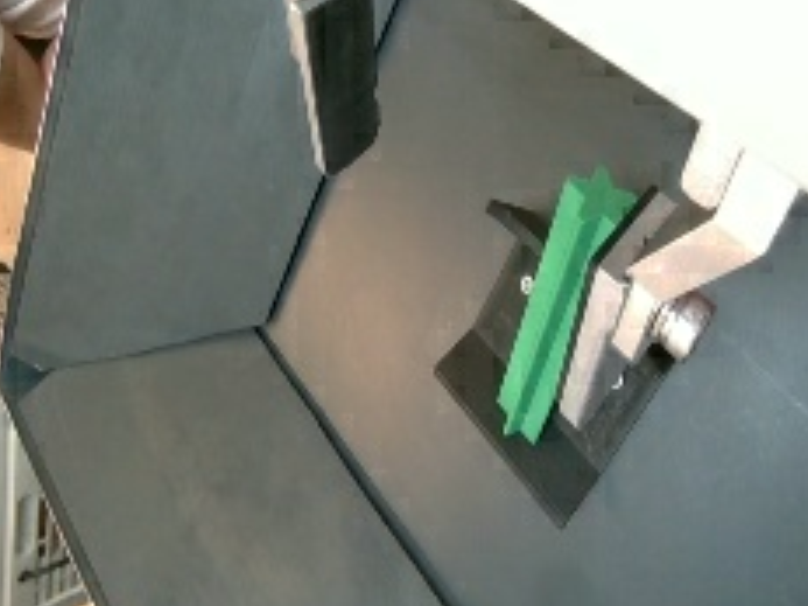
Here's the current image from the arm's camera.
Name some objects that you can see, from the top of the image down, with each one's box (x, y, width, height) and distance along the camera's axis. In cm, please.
1. green star-shaped bar: [500, 168, 137, 277]; 25.1 cm
2. black plastic holder: [434, 200, 241, 329]; 36.8 cm

